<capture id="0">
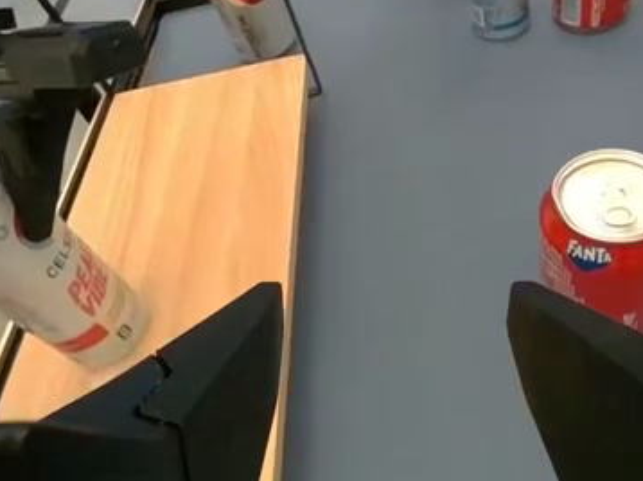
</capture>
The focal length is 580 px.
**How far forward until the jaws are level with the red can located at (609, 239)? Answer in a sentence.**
In the pointing direction, the distance still to close between the jaws and the red can located at (609, 239) is 0.136 meters.

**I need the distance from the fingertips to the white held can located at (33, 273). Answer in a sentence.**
The separation between the fingertips and the white held can located at (33, 273) measures 0.239 meters.

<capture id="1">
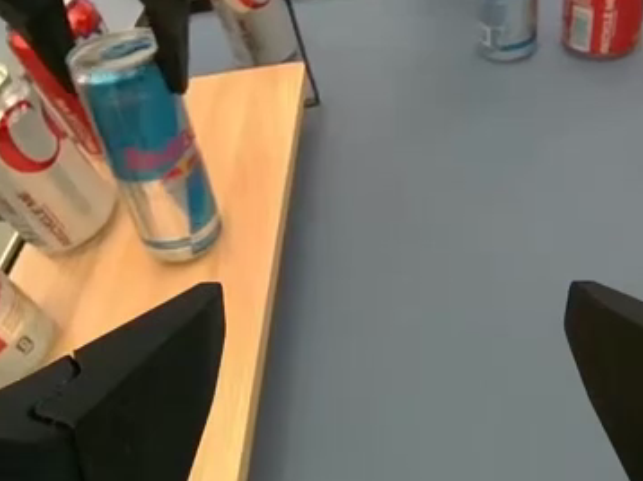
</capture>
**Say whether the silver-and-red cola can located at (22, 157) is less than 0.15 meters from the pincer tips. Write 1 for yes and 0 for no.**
0

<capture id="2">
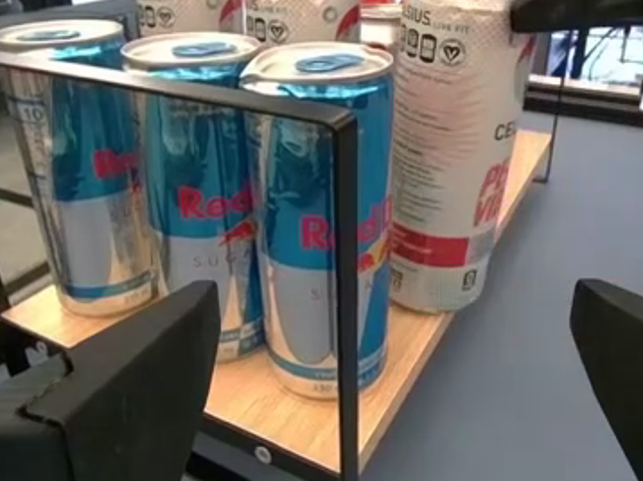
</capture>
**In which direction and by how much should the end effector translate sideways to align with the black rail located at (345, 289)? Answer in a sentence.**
Measured left/right from the fingertips, the black rail located at (345, 289) sits 0.009 meters to the left.

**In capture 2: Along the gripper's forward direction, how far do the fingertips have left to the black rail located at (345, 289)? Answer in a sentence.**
The gripper's remaining advance to be level with the black rail located at (345, 289) is 0.054 meters.

